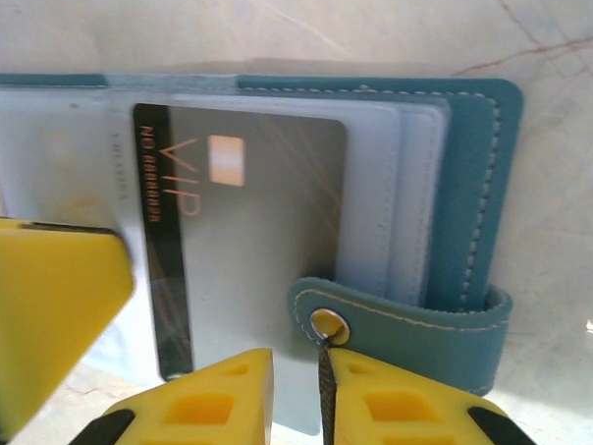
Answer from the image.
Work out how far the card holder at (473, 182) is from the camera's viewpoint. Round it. 7 cm
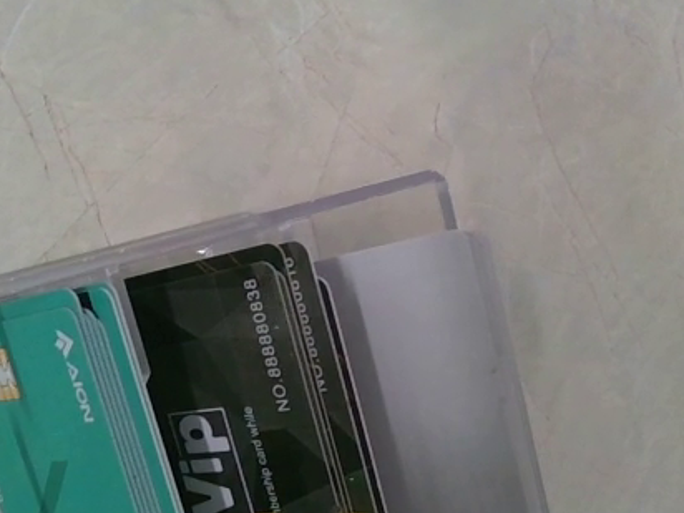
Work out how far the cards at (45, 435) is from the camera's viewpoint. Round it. 12 cm
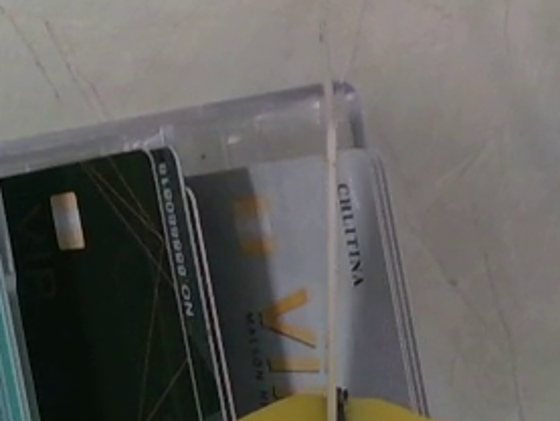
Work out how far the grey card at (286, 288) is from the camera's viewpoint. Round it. 15 cm
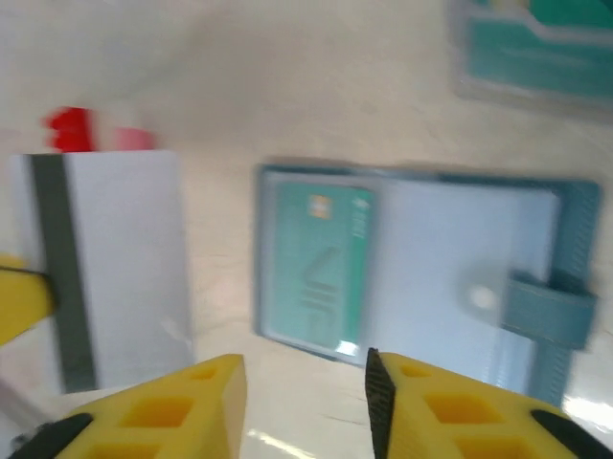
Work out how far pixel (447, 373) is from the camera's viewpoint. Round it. 8 cm
